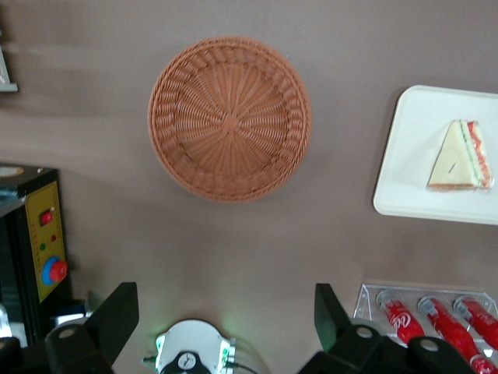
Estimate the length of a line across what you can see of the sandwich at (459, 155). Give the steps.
Actual span ≈ 13.7 cm
Edges: (458, 120), (460, 189)
Apparent span = √((460 - 458)² + (189 - 120)²) = 69 px
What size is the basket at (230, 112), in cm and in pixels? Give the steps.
Actual span ≈ 28.8 cm
Edges: (229, 37), (229, 201)
Apparent span = 201 - 37 = 164 px
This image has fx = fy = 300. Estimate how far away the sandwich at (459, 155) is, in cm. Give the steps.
Distance from the camera = focal length · actual span / apparent span = 300 · 13.7 / 69 = 59.6 cm
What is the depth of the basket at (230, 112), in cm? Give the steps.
Distance from the camera = focal length · actual span / apparent span = 300 · 28.8 / 164 = 52.7 cm
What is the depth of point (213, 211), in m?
0.657
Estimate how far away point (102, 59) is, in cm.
55.2
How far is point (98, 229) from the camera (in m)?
0.669
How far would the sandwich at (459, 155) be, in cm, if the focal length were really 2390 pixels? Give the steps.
Distance from the camera = focal length · actual span / apparent span = 2390 · 13.7 / 69 = 474.5 cm
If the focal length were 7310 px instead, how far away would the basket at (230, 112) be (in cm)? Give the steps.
Distance from the camera = focal length · actual span / apparent span = 7310 · 28.8 / 164 = 1283.7 cm
